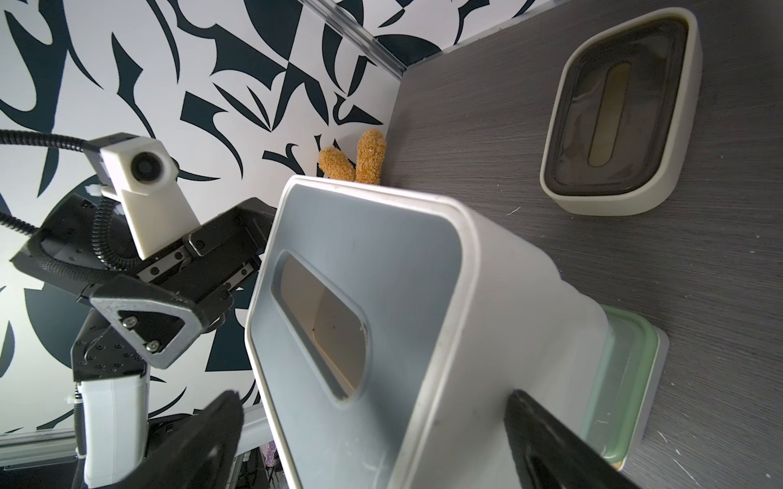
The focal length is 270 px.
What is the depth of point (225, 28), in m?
0.580
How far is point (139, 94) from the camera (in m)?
0.523
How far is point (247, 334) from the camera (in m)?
0.213
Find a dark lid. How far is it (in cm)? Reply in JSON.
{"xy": [613, 119], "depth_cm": 30.9}
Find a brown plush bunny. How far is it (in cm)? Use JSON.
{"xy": [335, 165], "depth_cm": 71.3}
